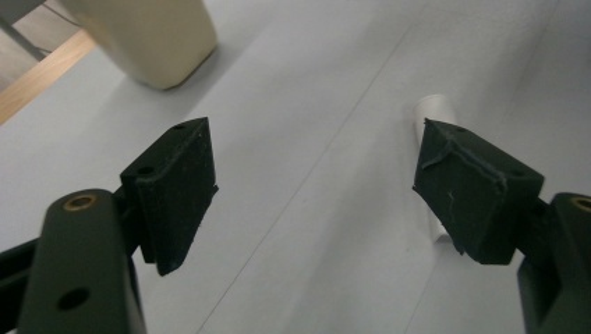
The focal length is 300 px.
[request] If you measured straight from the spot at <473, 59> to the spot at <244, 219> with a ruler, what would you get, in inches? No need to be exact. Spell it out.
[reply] eight inches
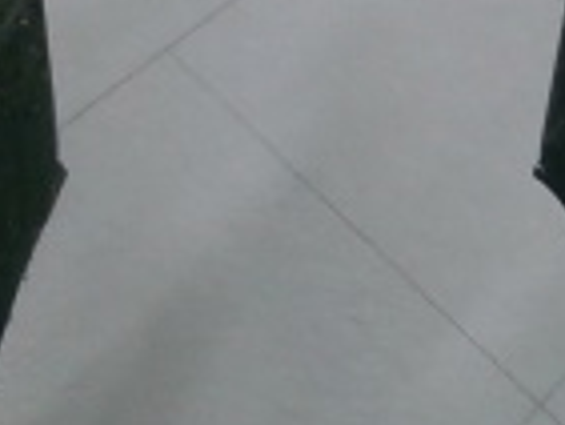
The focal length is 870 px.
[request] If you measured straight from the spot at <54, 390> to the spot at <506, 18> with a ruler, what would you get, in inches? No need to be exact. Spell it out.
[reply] four inches
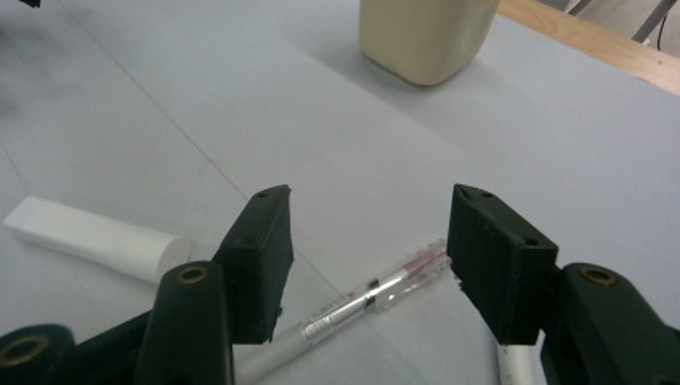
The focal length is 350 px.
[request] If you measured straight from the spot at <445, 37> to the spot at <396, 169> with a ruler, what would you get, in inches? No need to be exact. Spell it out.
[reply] four inches
